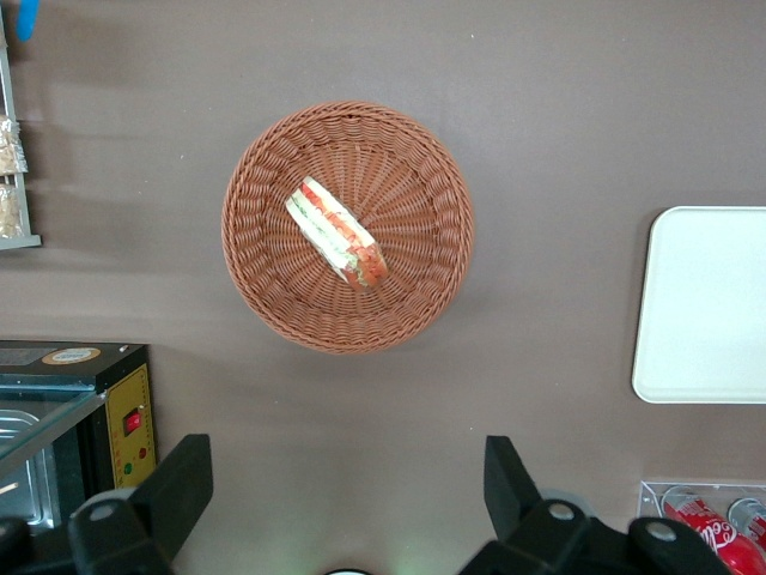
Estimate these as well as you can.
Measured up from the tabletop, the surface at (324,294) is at 16 millimetres.
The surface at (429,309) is 52 millimetres above the tabletop.
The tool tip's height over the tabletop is 449 millimetres.
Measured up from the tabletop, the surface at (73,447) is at 135 millimetres.
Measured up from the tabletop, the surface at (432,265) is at 22 millimetres.
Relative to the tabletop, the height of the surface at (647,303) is 0 millimetres.
